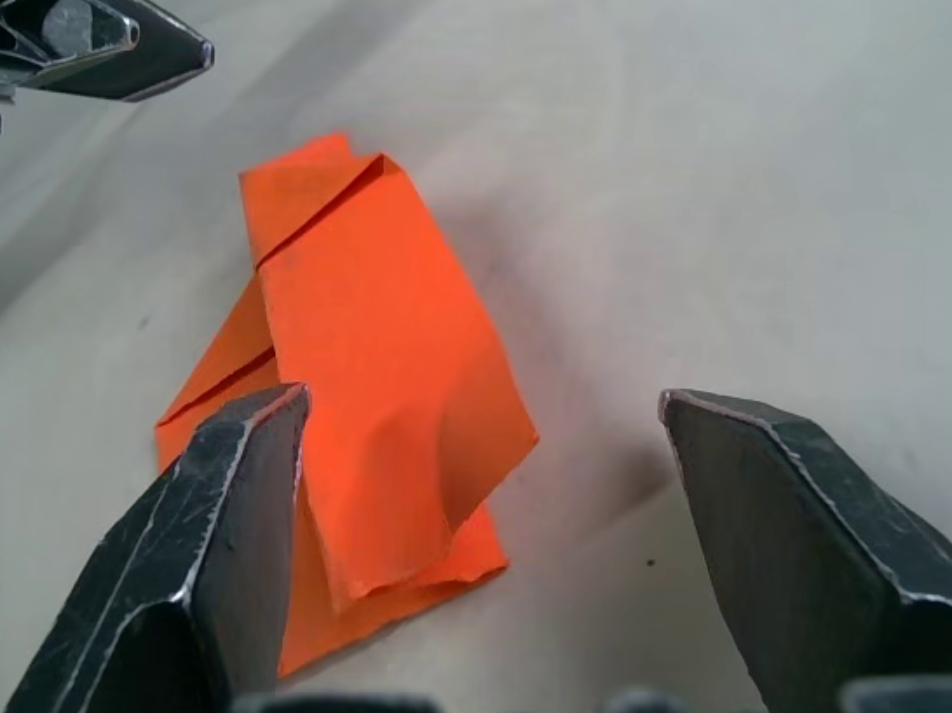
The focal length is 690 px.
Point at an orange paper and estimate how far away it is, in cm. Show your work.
Position in the image: (360, 307)
Opposite edges: (256, 269), (440, 600)
Size in pixels = √((440 - 256)² + (600 - 269)²) = 379 px
Physical size ≈ 7.3 cm
Depth = focal length · physical size / size in pixels = 690 · 7.3 / 379 = 13.3 cm
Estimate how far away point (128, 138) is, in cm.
29.1
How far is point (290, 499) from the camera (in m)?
0.099
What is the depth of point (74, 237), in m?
0.272
